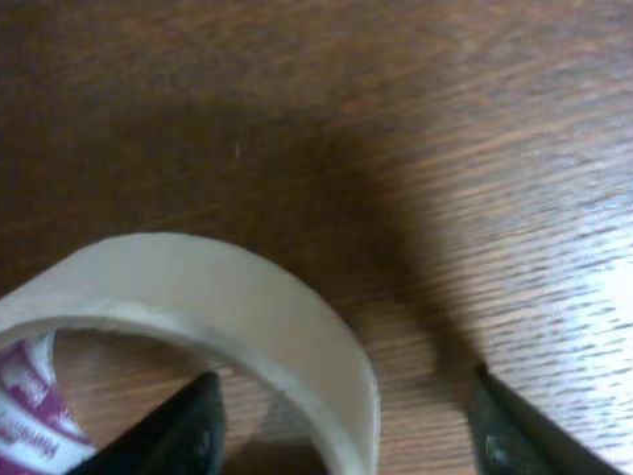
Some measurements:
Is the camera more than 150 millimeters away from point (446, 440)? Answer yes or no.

No.

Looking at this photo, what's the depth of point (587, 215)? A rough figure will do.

Approximately 76 millimeters.

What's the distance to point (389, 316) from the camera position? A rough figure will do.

Approximately 91 millimeters.

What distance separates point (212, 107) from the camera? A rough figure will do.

Approximately 80 millimeters.

